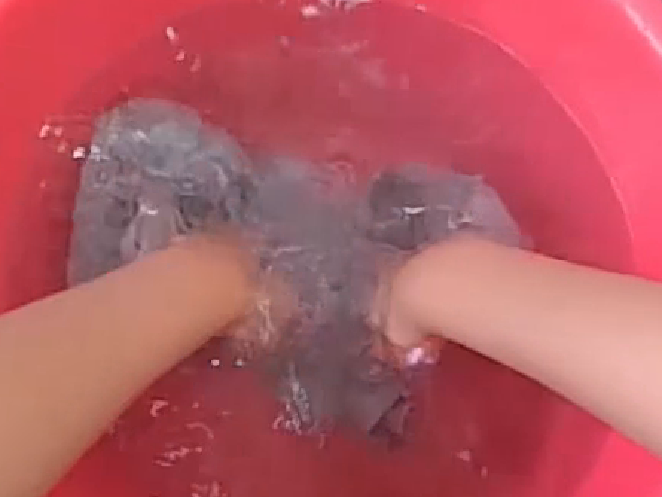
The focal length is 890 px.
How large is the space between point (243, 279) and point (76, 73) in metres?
0.140

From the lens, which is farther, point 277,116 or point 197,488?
point 277,116

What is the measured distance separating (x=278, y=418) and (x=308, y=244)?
0.276ft

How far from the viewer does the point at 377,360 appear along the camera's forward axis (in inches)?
16.99

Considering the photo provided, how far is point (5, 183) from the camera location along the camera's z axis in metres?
0.425

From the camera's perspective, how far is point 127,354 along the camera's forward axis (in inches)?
14.02

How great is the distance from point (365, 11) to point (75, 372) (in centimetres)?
25.0

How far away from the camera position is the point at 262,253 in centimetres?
42.7

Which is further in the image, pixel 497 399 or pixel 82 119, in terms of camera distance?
pixel 82 119

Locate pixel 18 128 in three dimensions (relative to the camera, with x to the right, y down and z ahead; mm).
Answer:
(-153, -59, 428)

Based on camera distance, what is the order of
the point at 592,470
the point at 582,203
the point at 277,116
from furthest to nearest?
the point at 277,116 → the point at 582,203 → the point at 592,470

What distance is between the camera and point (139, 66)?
48.0 centimetres

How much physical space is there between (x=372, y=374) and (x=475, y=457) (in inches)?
2.41

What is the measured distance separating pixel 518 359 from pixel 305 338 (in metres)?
0.112

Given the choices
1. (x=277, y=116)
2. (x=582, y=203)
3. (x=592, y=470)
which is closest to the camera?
(x=592, y=470)

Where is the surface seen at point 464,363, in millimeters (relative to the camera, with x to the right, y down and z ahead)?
(64, 55, 427)

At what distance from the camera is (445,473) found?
418 millimetres

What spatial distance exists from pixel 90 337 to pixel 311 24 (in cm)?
22.2

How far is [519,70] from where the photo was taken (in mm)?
467

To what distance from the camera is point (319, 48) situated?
492 mm

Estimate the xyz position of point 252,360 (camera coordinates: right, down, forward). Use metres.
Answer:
(-0.038, 0.054, 0.422)

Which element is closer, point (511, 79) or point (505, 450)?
point (505, 450)

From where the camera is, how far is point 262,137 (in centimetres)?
52.2
